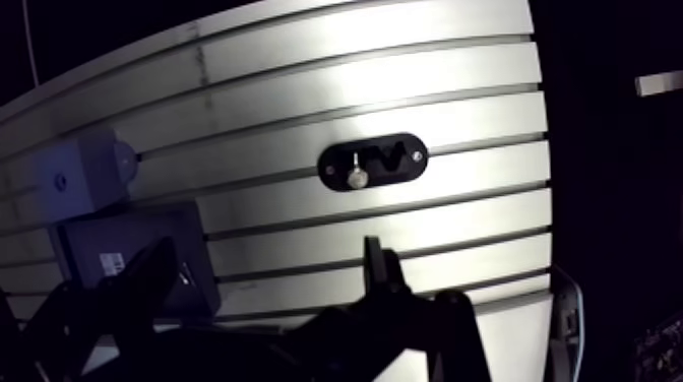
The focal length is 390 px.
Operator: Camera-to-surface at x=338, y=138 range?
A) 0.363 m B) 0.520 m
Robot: A
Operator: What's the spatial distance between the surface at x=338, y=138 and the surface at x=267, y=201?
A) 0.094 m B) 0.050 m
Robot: A
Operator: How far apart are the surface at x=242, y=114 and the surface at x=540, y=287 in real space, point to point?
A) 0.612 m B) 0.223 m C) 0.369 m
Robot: C
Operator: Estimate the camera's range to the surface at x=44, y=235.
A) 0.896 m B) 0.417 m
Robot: B
